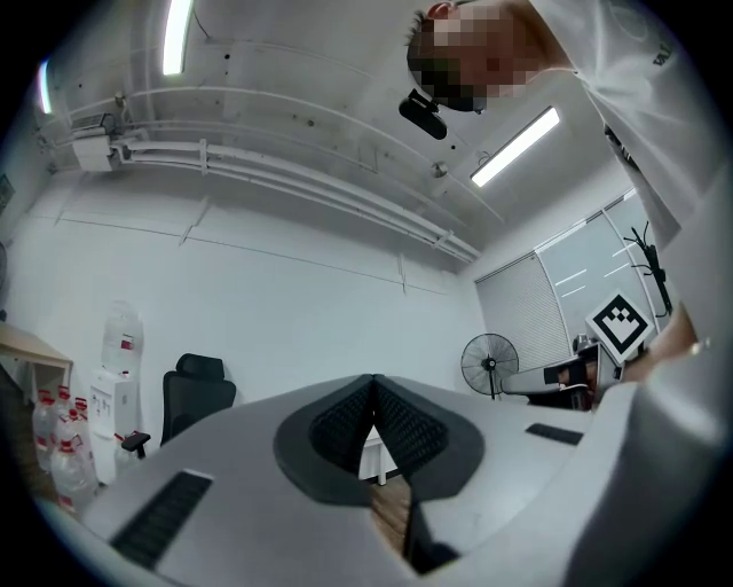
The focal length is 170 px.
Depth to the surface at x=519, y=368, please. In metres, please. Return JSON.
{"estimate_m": 1.826}
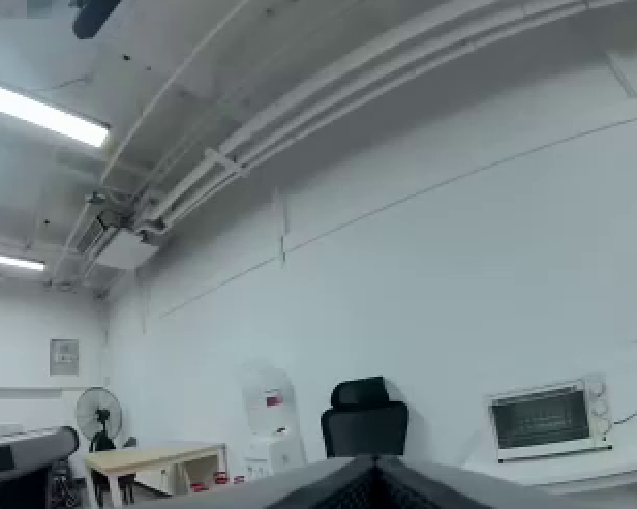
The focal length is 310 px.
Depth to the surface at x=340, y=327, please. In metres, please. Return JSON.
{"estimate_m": 1.880}
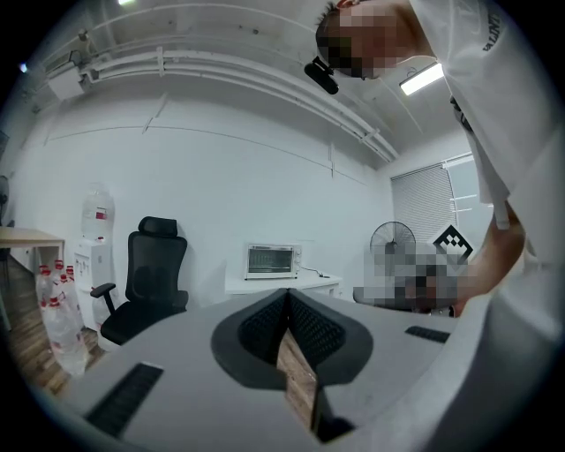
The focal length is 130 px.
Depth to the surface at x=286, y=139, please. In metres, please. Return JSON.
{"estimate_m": 1.585}
